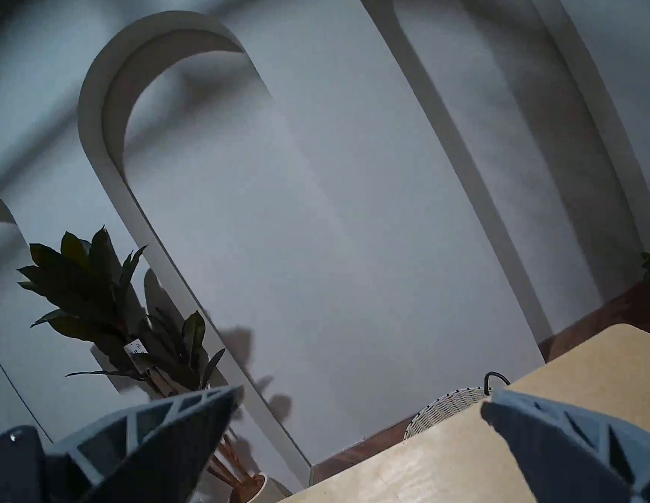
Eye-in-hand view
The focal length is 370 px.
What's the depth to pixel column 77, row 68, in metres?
1.520
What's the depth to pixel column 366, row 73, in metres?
1.452
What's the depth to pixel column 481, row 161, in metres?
1.632
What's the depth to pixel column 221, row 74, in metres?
1.672
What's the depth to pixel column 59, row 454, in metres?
0.064
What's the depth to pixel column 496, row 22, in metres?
1.576
